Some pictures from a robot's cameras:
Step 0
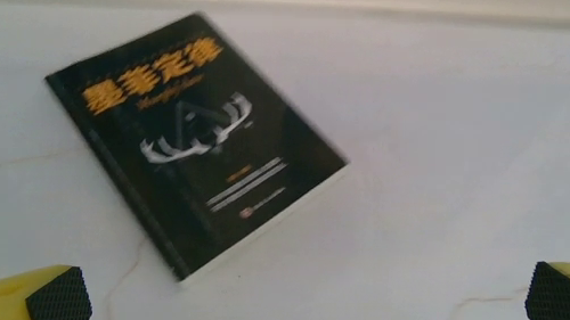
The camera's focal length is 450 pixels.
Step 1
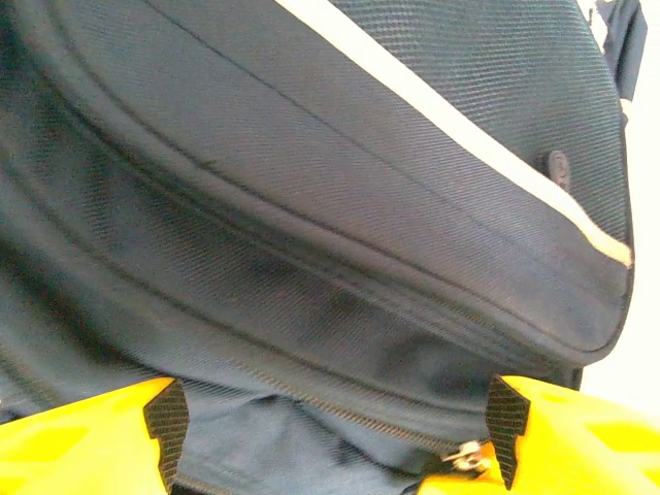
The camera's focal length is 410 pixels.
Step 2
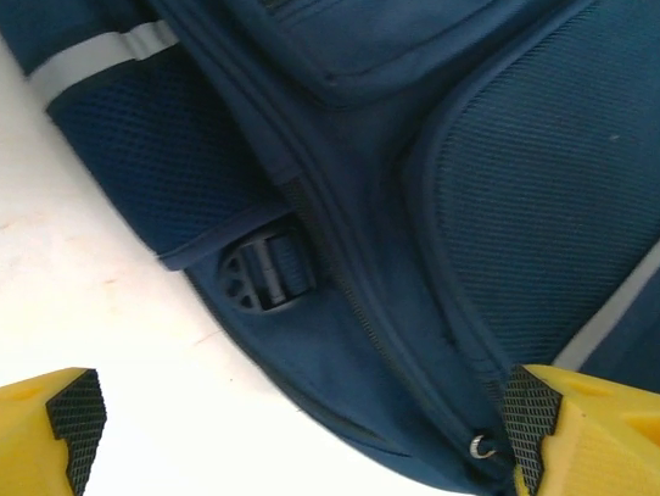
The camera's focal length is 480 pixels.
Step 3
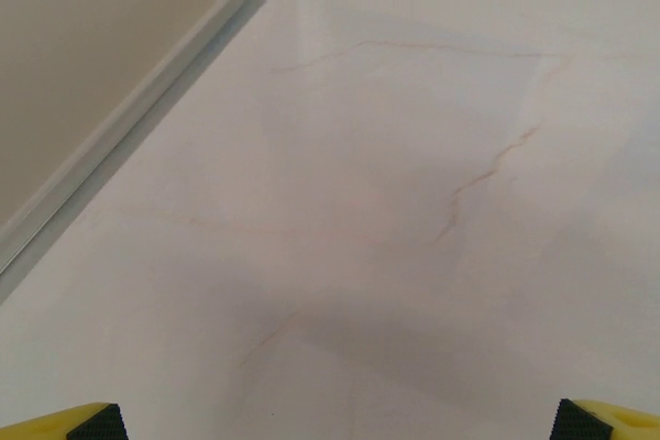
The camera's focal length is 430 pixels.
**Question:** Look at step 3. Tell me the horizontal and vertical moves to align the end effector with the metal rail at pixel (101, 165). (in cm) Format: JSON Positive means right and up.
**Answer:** {"right_cm": -13.4, "up_cm": 1.6}

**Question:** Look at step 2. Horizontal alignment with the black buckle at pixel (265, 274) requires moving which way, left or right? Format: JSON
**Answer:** {"answer": "left"}

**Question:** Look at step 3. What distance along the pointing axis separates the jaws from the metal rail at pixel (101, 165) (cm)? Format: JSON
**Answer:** {"answer_cm": 17.5}

